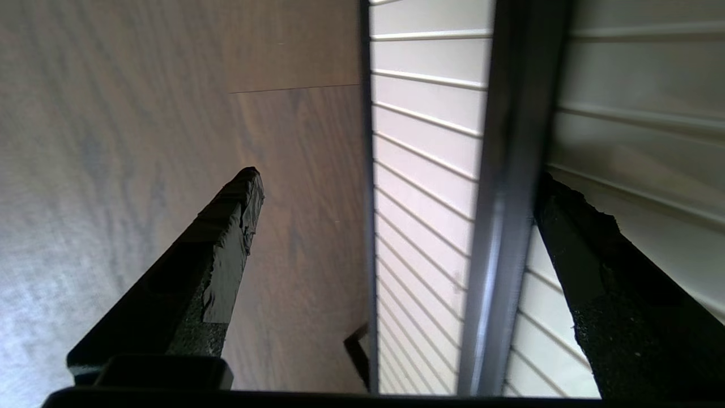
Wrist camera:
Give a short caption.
Gripper beside a dark-framed, slatted panel
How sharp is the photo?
It is somewhat soft, with slight blur in places.
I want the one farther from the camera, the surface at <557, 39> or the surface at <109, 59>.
surface at <109, 59>
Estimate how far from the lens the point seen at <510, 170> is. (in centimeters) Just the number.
12
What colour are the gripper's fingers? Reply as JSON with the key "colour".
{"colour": "black"}
